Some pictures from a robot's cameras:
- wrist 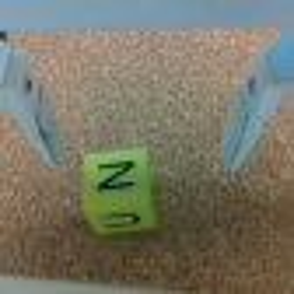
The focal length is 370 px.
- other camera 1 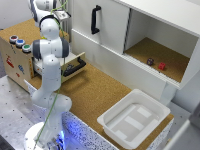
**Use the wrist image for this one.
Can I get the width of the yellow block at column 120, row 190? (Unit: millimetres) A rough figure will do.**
35

